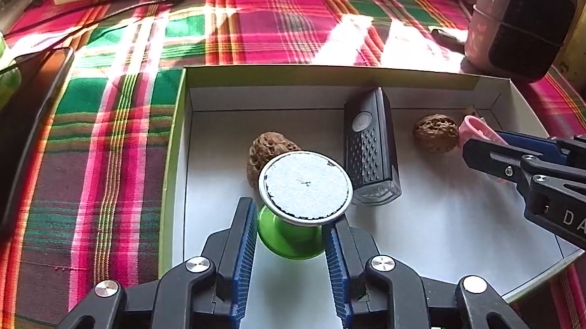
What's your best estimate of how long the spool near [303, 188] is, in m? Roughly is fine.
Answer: Approximately 0.04 meters.
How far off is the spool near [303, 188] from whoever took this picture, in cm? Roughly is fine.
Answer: 11 centimeters, roughly.
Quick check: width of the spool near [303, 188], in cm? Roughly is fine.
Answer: I'd say 3 centimeters.
